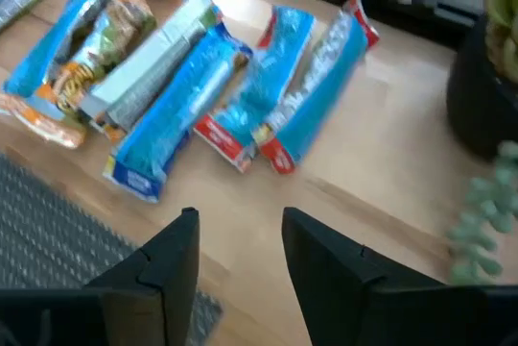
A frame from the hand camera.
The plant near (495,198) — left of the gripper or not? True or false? false
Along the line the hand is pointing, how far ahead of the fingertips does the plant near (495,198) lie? 39 millimetres
